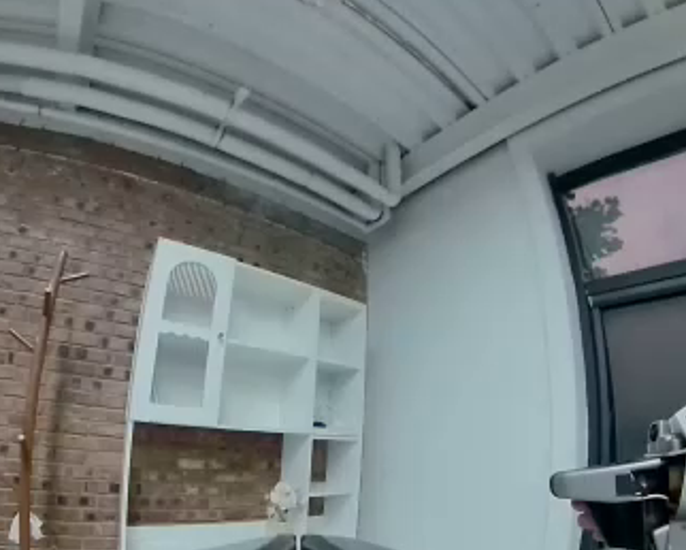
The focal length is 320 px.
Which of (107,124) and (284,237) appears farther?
(284,237)

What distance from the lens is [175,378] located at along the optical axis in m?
0.952

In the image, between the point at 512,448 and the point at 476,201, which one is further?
the point at 476,201

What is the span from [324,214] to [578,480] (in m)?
1.953

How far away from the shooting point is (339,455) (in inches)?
54.01

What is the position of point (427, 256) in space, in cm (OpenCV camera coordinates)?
(47.2, -11.1, 187.5)

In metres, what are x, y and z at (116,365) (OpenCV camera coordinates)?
(-0.904, 0.312, 1.063)

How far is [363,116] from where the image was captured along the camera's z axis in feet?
6.188

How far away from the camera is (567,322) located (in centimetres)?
117.4

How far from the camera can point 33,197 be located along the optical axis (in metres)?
1.082

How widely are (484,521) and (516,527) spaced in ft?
0.467

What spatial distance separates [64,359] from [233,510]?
98.3cm

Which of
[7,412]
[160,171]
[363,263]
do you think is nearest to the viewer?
[7,412]

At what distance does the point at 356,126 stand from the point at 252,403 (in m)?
1.655

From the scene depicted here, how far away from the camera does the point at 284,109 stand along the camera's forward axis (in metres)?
1.815

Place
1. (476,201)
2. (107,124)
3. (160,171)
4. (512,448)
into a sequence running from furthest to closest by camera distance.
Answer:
1. (476,201)
2. (160,171)
3. (107,124)
4. (512,448)

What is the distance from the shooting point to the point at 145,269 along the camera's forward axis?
4.259 feet

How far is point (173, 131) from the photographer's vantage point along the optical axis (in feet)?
4.490

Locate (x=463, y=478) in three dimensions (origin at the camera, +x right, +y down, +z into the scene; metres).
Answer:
(0.565, 0.850, 1.201)

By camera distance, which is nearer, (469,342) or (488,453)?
(488,453)

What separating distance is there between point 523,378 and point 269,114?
1833 mm

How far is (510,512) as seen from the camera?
0.999 m

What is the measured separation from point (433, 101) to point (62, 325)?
2078mm
